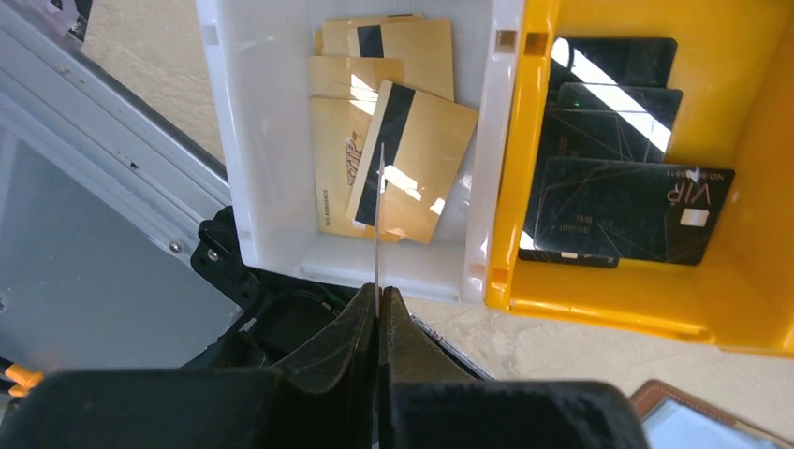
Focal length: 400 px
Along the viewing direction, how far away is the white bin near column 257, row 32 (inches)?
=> 6.9 inches
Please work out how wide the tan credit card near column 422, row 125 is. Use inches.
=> 2.2 inches
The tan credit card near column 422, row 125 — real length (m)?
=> 0.085 meters
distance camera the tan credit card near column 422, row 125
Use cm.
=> 21.8 centimeters
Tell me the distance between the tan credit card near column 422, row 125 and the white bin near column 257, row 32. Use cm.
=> 9.1 centimeters
